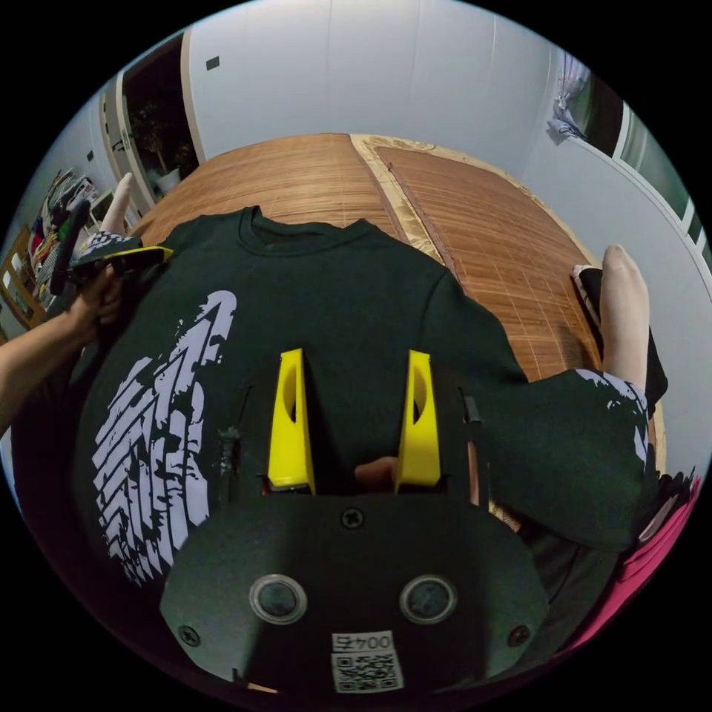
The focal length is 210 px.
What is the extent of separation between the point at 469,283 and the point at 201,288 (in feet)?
1.21

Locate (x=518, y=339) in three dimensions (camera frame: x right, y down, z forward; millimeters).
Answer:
(202, -27, 216)

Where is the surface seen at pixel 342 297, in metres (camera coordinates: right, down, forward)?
(-0.018, -0.069, 0.218)

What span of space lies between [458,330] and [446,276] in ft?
0.26

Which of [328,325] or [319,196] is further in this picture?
[319,196]

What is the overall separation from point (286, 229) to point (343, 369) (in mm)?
246

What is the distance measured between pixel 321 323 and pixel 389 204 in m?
0.31

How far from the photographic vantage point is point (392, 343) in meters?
0.20

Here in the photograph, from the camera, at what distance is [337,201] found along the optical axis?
1.070 feet

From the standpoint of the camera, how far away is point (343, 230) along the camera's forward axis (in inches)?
10.41

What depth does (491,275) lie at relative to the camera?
259mm

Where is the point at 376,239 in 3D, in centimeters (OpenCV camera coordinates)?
(2.4, -16.7, 25.8)

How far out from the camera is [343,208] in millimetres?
313

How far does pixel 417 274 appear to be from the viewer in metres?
0.23

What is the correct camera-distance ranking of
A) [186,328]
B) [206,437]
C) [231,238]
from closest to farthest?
[206,437] < [186,328] < [231,238]

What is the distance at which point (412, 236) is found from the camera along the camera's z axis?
28.4 cm

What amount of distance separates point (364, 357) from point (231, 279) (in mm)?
207

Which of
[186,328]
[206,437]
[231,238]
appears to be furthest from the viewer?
[231,238]

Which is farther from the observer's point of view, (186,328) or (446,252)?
(446,252)

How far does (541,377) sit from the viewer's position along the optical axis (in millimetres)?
199

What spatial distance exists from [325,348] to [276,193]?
418mm

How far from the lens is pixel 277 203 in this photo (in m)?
0.33
